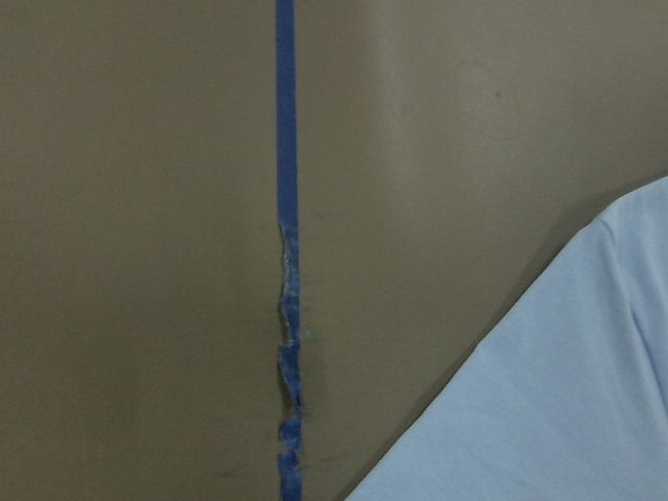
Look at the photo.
The point at (138, 292) lies at roughly 212 mm from the camera.
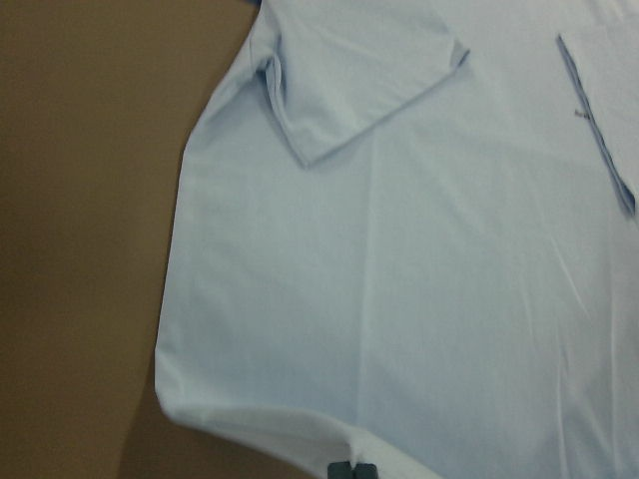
The point at (105, 152) lies at roughly 301 mm from the camera.
